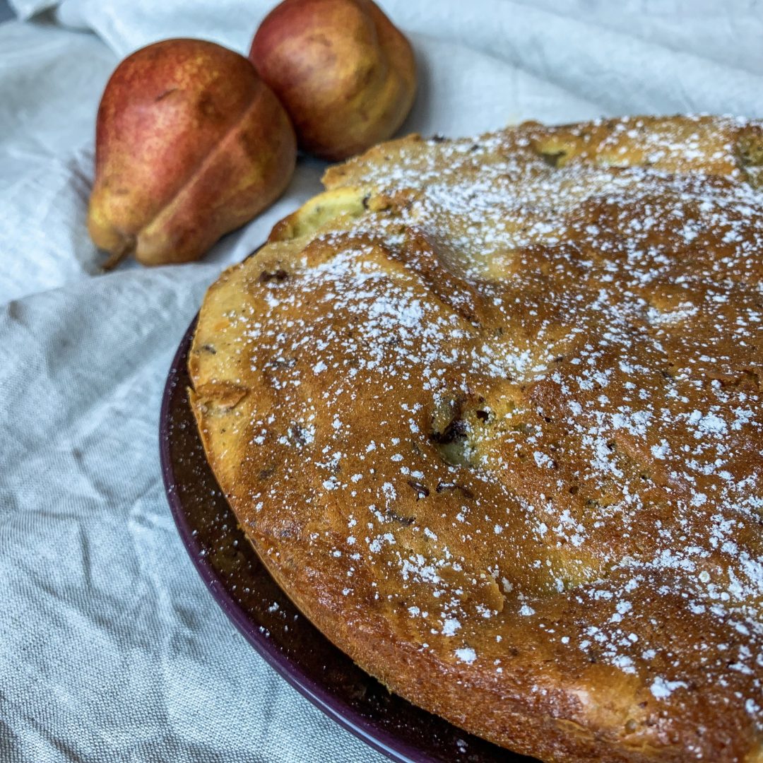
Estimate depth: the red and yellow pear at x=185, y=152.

362 mm.

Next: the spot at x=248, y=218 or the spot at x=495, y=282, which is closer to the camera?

the spot at x=495, y=282

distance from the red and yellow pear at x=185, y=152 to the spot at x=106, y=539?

That's roughly 134 mm.

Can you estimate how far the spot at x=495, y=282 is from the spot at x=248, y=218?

Around 129 mm.

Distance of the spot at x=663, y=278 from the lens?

Estimated at 295 mm.

